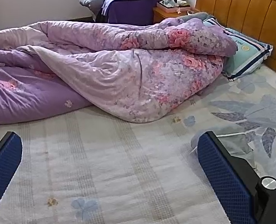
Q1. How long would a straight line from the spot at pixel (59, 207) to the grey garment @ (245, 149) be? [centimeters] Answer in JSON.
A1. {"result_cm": 71.1}

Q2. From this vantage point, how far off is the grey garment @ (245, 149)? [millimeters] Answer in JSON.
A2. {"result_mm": 870}

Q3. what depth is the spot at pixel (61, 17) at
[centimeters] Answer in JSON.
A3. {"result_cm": 300.6}

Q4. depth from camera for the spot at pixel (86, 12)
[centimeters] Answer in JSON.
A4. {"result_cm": 310.6}

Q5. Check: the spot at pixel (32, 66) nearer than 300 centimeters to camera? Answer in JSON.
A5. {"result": true}

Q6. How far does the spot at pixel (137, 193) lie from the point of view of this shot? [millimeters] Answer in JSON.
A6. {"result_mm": 795}

